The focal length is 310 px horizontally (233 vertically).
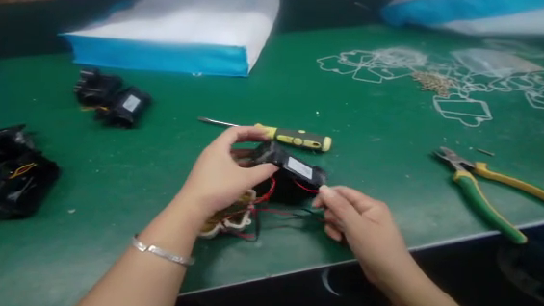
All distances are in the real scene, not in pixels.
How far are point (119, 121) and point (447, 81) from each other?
1.999ft

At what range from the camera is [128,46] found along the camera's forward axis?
1.775 ft

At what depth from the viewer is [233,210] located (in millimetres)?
386

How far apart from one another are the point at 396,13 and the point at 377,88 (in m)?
0.391

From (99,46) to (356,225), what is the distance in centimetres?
61.4

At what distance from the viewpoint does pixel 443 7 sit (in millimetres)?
670

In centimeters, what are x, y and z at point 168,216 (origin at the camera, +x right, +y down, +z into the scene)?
(-9.4, 7.2, 29.5)

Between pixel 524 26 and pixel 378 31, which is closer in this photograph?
pixel 524 26

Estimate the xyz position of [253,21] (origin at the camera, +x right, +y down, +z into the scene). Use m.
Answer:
(-0.037, -0.365, 0.575)

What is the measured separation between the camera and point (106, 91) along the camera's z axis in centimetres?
49.8

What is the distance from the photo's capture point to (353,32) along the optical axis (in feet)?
2.497

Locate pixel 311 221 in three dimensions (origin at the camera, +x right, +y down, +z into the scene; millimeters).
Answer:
(43, 99, 400)

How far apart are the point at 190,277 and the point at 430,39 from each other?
800mm

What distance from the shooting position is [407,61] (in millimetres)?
648

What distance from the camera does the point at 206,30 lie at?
547 mm

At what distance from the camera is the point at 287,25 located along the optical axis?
3923 mm

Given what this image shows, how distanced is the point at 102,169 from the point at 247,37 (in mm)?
388

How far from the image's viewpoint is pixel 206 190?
0.999 ft

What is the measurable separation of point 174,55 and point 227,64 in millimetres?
109
